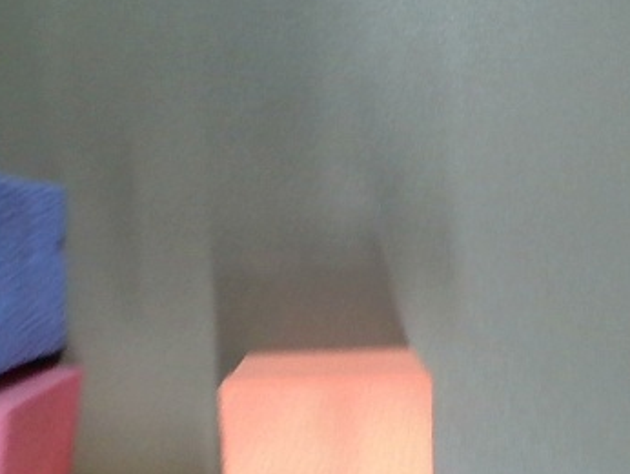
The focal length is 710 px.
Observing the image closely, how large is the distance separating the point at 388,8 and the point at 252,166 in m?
0.076

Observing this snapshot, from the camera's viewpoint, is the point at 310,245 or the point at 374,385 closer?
the point at 374,385

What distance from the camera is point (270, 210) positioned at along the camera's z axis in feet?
0.837

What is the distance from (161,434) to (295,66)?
14.0 centimetres

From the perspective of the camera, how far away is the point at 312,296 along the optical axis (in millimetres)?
254

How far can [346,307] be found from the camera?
253mm

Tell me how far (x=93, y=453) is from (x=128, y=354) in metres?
0.037

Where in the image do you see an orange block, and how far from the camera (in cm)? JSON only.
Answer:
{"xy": [323, 471], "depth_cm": 18.7}

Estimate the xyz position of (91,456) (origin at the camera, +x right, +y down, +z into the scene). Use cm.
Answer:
(-7.9, 7.8, 25.5)

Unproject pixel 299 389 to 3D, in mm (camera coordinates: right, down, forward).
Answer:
(-4, 40, 188)

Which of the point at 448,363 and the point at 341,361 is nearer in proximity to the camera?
the point at 341,361

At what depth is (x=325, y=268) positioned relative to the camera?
0.833 feet

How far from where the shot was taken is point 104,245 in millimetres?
257

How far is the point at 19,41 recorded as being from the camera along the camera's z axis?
25.9 cm

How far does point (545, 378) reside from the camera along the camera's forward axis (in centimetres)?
24.9

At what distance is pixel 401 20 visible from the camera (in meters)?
0.255

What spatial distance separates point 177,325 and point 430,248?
0.310 ft
